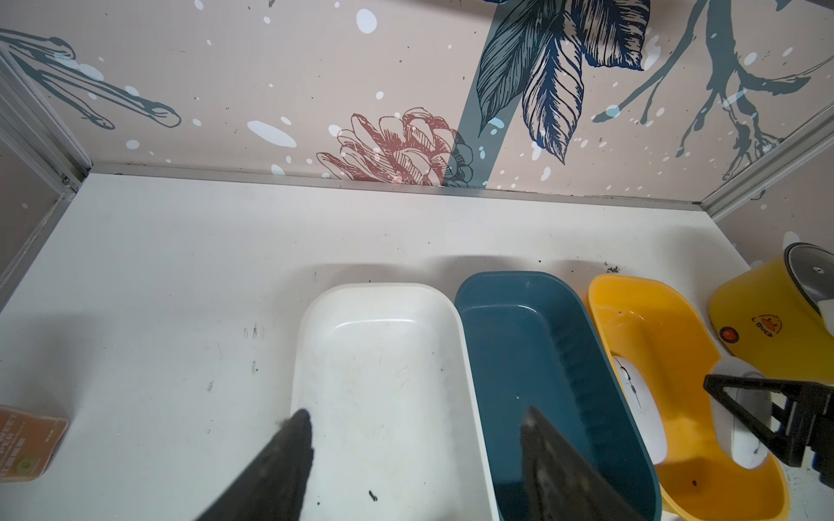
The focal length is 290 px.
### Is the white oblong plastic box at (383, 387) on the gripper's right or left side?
left

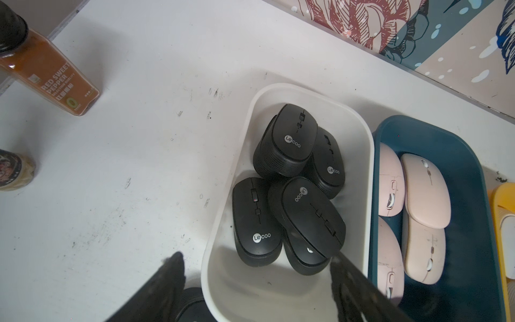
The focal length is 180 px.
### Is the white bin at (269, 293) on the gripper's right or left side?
right

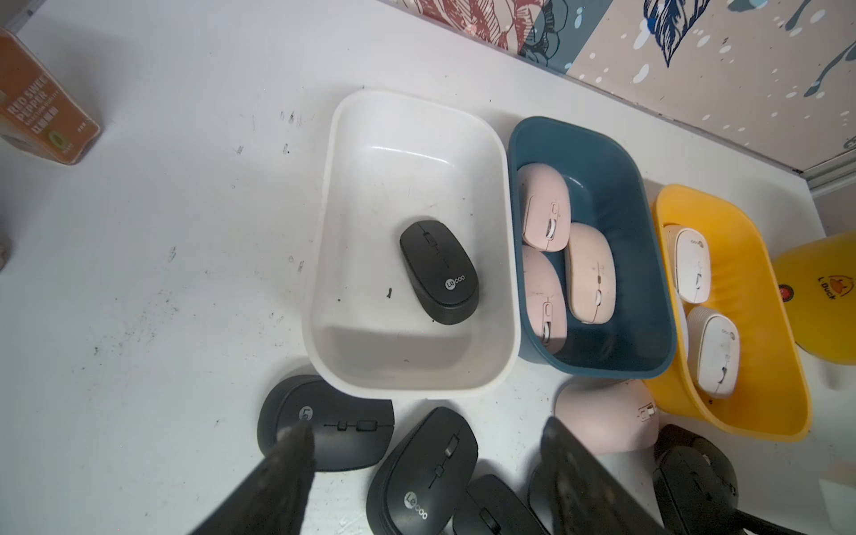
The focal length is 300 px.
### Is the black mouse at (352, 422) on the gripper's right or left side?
left

